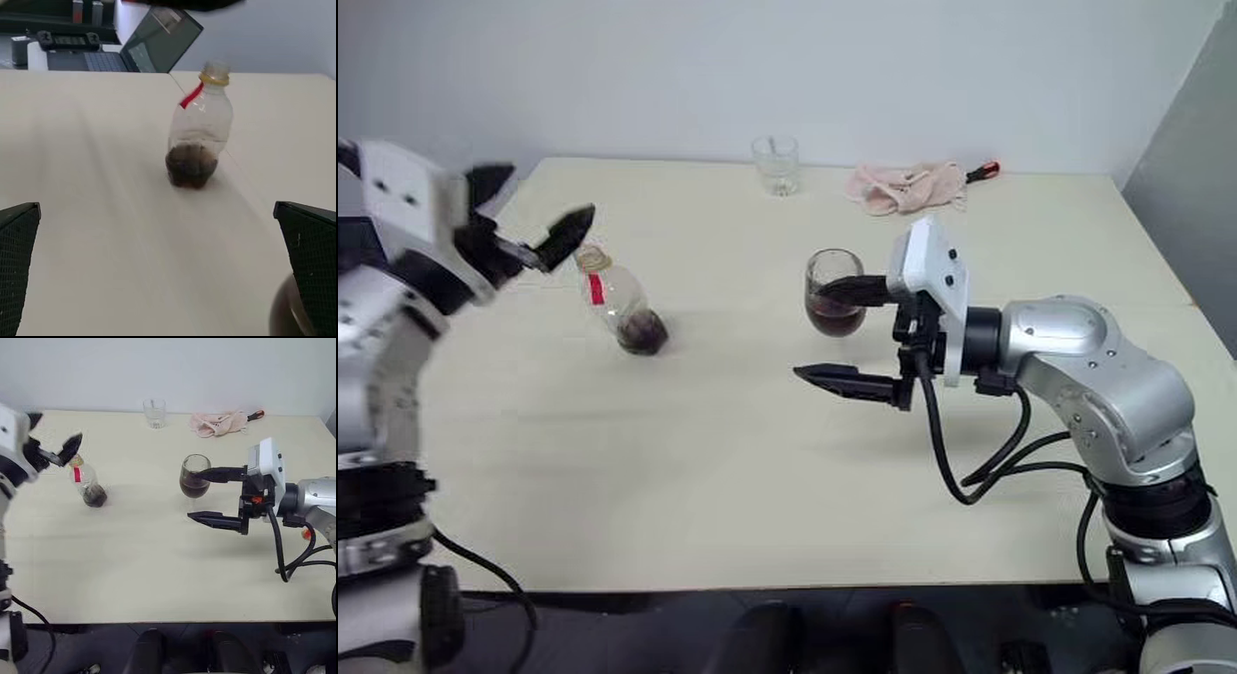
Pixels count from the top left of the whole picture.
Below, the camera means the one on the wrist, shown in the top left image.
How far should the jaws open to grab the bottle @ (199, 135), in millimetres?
Probably around 66mm.
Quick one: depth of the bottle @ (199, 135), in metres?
Its depth is about 0.394m.
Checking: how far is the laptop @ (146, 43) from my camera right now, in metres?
Roughly 1.011m from the viewpoint.
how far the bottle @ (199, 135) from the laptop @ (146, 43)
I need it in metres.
~0.710m
